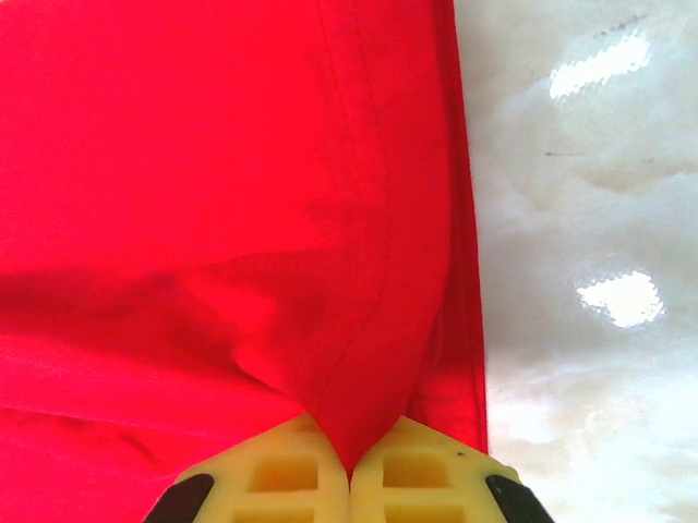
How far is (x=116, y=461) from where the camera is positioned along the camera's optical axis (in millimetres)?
138

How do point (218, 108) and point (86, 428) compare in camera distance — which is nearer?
point (218, 108)

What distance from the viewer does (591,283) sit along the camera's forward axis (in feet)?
0.307

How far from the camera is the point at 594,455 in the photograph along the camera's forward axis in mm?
106

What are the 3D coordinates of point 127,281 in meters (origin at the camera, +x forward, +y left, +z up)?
(0.120, 0.062, -0.004)

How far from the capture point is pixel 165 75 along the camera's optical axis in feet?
0.323

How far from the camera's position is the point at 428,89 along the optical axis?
88 millimetres

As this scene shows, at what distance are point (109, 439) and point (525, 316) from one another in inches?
5.20

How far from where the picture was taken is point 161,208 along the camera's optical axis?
4.35 inches

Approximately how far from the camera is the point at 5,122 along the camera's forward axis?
0.111 m

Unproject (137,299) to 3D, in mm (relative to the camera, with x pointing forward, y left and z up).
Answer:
(120, 60, -9)

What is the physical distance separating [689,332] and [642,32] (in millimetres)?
62

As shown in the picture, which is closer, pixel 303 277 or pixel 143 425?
pixel 303 277

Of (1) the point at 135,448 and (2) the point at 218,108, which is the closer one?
(2) the point at 218,108

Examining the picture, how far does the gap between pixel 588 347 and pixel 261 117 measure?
3.61 inches

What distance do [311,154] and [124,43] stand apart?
0.164 ft

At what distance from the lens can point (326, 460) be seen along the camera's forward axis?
6.9 cm

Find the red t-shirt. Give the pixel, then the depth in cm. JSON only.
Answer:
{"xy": [218, 195], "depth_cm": 10.6}
